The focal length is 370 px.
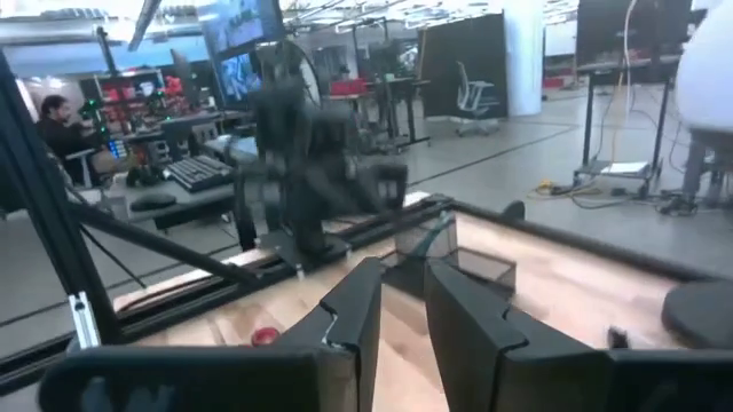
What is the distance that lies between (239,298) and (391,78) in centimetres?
491.1

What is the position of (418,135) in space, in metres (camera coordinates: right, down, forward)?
(0.751, -1.080, 5.521)

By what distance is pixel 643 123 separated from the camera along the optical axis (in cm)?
313.2

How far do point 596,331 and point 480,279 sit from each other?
0.576 ft

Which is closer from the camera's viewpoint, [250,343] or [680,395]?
[680,395]

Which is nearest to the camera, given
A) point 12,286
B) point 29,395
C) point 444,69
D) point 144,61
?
point 29,395

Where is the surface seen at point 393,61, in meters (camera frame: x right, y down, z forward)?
(0.348, -2.014, 5.076)

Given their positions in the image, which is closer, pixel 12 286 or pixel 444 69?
pixel 12 286

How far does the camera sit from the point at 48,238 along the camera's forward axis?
1.586 feet

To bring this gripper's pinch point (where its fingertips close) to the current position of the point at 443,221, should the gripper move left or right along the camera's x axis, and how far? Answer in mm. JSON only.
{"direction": "right", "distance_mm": 112}

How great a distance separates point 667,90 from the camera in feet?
9.584

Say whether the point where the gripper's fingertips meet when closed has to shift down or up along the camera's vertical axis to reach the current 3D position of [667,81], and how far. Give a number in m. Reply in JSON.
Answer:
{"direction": "up", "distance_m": 0.898}

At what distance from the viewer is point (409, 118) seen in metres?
5.377

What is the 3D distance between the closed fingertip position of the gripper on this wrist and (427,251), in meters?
0.513

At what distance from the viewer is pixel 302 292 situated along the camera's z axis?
2.126 feet

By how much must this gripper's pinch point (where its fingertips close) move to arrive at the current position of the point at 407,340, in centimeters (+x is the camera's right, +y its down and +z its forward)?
(4.3, 16.1, 39.6)

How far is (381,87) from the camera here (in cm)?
516.3

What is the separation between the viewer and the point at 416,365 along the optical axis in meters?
0.459

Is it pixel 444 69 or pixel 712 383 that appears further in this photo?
pixel 444 69

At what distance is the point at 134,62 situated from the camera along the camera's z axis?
4037 millimetres

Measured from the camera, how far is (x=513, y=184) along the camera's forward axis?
11.169 ft

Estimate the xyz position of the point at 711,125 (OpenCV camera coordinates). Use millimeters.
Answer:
(337, -82, 362)

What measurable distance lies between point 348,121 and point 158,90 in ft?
13.877

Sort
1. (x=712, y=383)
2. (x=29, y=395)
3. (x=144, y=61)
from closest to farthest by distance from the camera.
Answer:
1. (x=712, y=383)
2. (x=29, y=395)
3. (x=144, y=61)

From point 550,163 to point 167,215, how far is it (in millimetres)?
3792

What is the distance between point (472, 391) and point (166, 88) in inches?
179.03

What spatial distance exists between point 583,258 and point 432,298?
65.5 centimetres
